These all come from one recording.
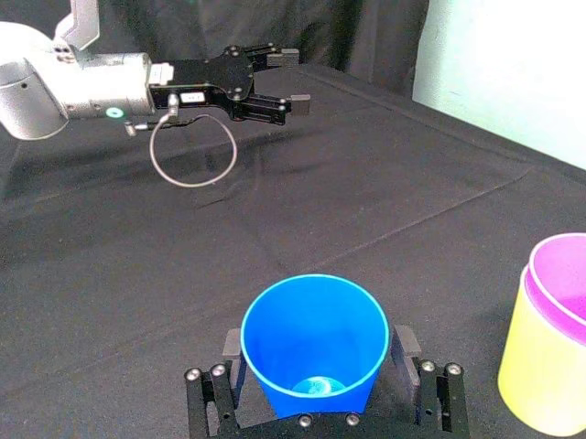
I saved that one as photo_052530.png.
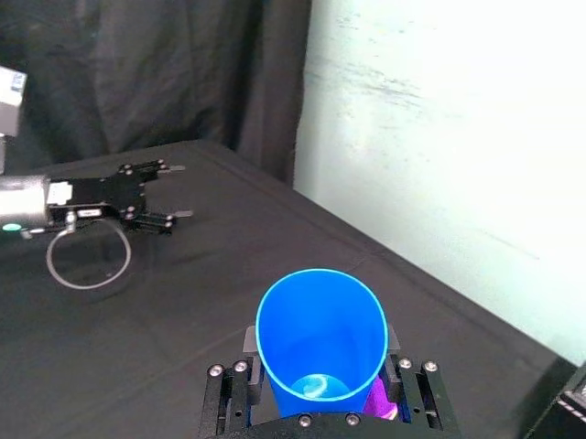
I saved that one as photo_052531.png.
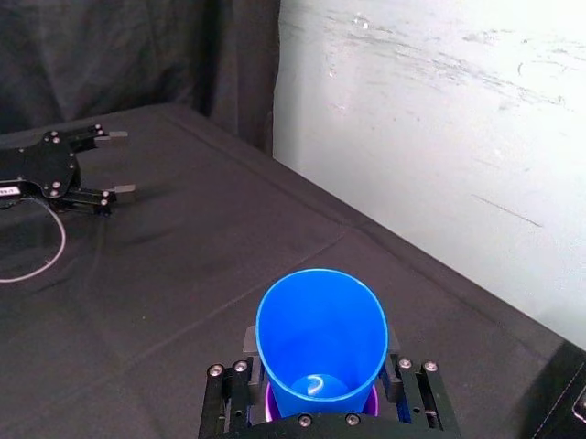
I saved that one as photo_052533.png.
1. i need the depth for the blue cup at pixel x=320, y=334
about 7.5 inches
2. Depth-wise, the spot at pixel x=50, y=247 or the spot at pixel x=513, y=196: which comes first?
the spot at pixel x=50, y=247
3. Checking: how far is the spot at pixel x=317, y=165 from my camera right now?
about 37.6 inches
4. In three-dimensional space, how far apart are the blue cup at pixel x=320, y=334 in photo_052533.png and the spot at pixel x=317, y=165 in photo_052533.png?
about 31.3 inches
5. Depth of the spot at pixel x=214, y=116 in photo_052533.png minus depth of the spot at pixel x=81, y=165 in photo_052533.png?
about 12.2 inches
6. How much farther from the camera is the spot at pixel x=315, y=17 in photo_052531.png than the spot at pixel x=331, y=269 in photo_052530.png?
23.1 inches
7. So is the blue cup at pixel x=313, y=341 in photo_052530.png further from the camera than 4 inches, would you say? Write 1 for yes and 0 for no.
1
